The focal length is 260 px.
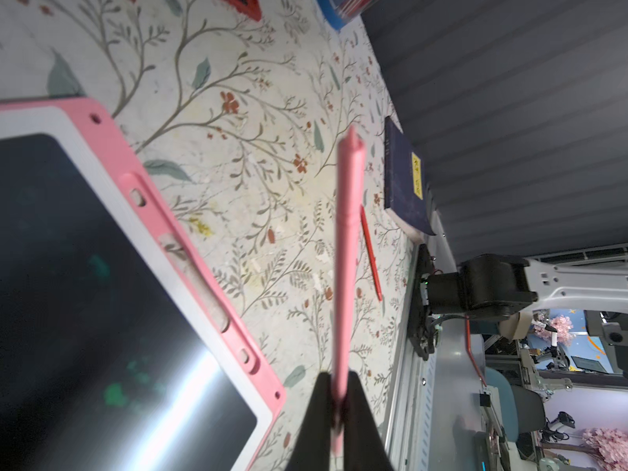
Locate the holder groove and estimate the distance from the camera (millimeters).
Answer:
[200, 281], 154 millimeters

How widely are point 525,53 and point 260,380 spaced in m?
0.624

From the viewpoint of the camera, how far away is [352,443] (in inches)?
2.59

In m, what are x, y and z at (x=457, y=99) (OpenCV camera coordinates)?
(0.296, -0.261, 0.515)

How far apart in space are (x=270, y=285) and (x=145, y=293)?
0.078 metres

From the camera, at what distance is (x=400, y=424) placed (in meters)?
0.307

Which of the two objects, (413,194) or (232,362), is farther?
(413,194)

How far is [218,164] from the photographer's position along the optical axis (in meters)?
0.177

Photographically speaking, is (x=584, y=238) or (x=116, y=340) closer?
(x=116, y=340)

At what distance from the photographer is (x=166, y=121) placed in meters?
0.156

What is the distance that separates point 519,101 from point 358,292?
1.634ft

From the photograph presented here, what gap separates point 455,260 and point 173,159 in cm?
77.1

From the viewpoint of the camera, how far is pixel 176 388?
0.436 ft

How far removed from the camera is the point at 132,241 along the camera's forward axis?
13.1 cm

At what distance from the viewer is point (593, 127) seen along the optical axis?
0.450m

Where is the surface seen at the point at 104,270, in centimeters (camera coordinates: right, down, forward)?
(-8.8, 1.4, 12.0)

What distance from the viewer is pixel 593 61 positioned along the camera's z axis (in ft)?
1.329

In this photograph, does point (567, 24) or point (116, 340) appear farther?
point (567, 24)
